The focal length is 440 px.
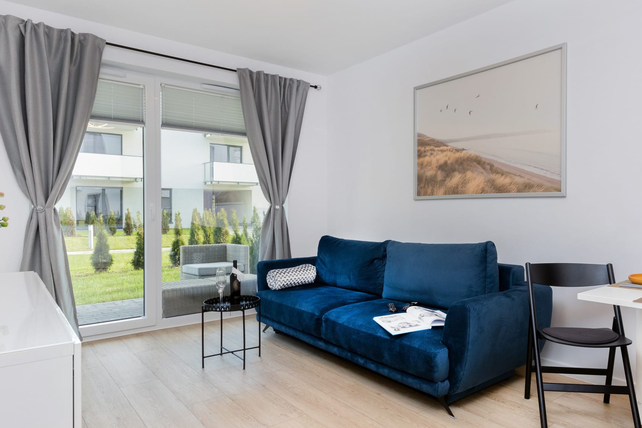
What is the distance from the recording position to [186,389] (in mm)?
2925

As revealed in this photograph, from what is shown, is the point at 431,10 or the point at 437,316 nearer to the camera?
the point at 437,316

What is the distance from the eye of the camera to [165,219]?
4.42 meters

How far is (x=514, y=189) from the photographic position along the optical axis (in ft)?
10.6

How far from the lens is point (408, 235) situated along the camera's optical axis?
421cm

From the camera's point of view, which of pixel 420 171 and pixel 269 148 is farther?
pixel 269 148

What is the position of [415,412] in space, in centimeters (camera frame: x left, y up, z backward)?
(-56, -116, -251)

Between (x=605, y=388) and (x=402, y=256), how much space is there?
167 cm

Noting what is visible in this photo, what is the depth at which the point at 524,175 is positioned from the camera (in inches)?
125

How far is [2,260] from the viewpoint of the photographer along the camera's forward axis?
3.60m

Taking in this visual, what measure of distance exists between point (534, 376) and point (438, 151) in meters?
2.00

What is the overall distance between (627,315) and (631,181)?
88 centimetres

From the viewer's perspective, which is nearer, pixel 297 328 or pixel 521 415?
pixel 521 415

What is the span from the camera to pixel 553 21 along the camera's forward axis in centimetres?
301

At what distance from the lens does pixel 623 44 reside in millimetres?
2639

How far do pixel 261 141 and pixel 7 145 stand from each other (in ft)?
6.98

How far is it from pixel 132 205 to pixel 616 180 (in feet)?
13.1

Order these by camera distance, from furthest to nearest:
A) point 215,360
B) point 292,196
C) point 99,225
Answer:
point 292,196
point 99,225
point 215,360

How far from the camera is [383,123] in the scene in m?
4.50

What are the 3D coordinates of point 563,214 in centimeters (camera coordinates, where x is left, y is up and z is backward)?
(-172, -1, -295)

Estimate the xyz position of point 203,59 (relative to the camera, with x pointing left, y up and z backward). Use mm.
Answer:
(1145, 1534, -4530)

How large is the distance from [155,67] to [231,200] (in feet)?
4.79

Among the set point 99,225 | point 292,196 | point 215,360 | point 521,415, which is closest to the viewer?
point 521,415
